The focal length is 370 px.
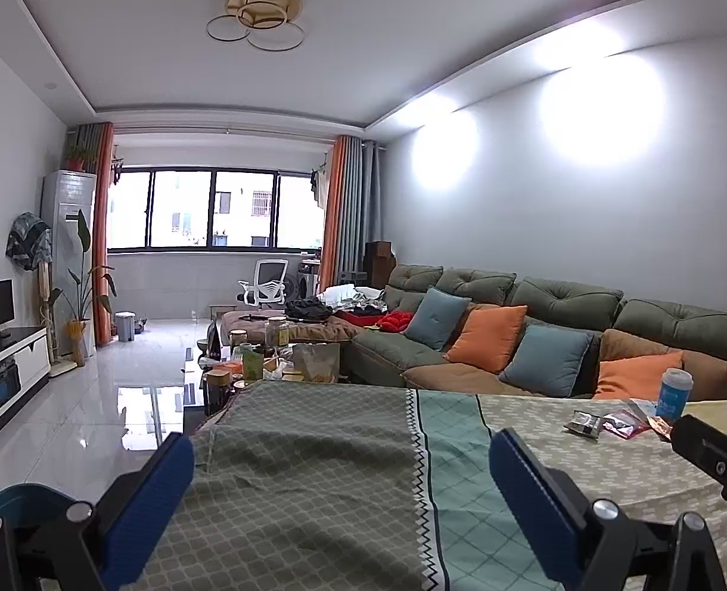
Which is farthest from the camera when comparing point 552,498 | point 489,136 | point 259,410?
point 489,136

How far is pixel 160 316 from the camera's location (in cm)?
394.7

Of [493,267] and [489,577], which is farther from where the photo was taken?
[493,267]

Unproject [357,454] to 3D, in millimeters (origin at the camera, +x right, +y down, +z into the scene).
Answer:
(-4, 131, 285)

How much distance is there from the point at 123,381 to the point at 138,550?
2599mm

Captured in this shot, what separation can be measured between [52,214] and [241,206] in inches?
100.25

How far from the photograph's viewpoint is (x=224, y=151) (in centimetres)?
409.4

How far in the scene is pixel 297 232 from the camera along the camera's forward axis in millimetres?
4674

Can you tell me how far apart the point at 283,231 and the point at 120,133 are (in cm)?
241.6

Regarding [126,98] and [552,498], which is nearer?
[552,498]

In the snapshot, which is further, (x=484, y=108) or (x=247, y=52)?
(x=484, y=108)

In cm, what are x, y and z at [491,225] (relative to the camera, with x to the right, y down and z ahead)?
(87.5, -49.2, 238.4)

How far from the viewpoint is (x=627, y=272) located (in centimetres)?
143.2

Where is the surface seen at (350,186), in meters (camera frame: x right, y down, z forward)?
(-0.126, -1.099, 3.584)

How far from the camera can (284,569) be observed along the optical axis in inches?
5.99

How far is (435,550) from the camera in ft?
0.595

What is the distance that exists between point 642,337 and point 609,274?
47.6cm

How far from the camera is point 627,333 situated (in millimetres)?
1220

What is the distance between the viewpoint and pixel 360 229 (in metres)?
3.654

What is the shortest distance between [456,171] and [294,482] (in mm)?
2856

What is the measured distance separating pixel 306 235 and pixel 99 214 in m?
2.641

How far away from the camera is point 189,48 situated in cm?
176.2

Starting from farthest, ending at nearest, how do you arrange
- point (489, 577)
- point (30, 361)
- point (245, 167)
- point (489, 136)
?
point (245, 167) > point (489, 136) > point (30, 361) > point (489, 577)
